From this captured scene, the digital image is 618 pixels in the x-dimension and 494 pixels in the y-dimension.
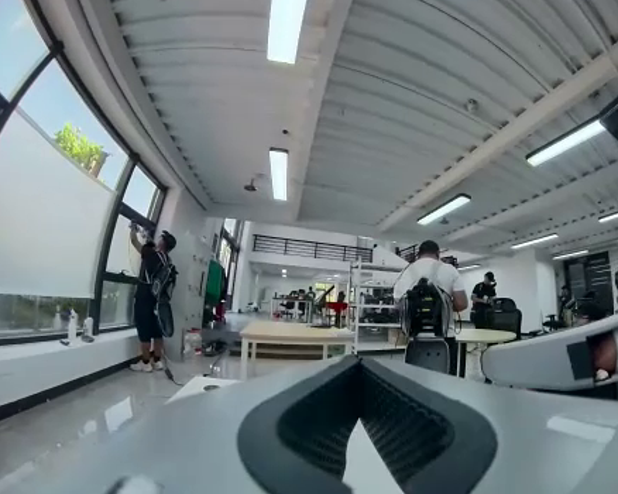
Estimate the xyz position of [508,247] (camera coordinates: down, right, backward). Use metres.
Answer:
(-0.025, 4.625, -3.663)

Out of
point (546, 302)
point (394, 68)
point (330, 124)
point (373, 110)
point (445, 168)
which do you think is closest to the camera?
point (394, 68)

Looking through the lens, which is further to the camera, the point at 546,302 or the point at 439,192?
the point at 546,302

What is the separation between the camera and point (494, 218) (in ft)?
10.648

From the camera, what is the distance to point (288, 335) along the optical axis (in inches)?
70.79

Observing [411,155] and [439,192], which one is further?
[439,192]

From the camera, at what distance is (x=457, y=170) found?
2197 mm

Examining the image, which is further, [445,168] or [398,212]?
[398,212]

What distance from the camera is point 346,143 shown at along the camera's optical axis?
2345 millimetres

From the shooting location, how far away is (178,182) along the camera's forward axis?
123.17 inches

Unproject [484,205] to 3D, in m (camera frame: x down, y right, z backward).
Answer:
(-0.805, 3.128, -3.020)

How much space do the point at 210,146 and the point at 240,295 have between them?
11.703 feet

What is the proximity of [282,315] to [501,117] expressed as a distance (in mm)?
5345

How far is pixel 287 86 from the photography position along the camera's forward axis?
170.2cm

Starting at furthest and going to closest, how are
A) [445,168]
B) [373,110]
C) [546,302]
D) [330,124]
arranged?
[546,302] → [445,168] → [330,124] → [373,110]

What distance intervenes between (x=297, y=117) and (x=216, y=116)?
896 millimetres

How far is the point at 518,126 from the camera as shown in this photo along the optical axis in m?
1.282

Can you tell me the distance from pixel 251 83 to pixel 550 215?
544.8 centimetres

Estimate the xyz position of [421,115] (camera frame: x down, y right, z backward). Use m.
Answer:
(-1.320, 1.037, -1.714)

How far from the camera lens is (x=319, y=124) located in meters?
2.137

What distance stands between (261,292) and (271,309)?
492 millimetres

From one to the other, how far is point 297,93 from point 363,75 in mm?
623

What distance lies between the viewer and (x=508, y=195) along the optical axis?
8.370 feet
